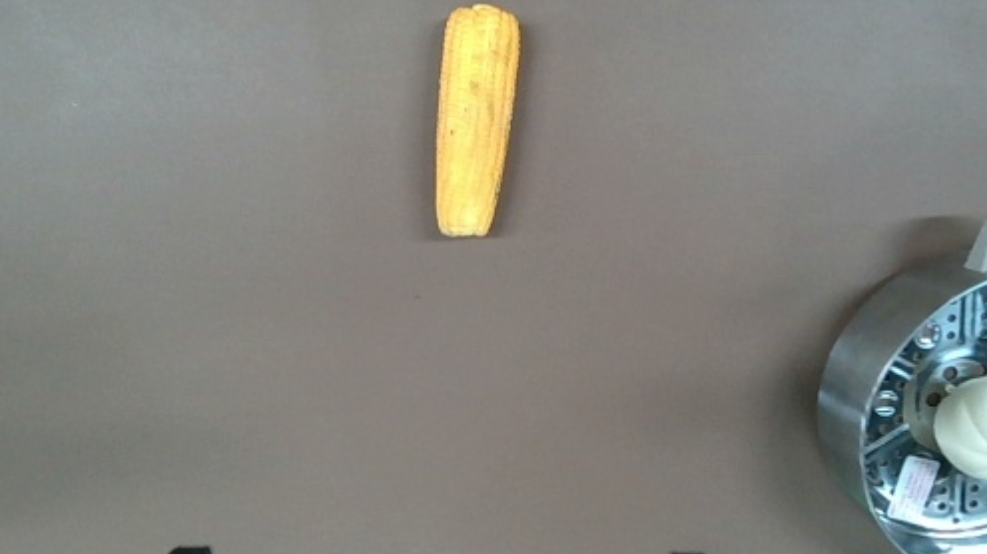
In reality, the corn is 0.05 meters wide.
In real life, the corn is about 0.15 meters long.
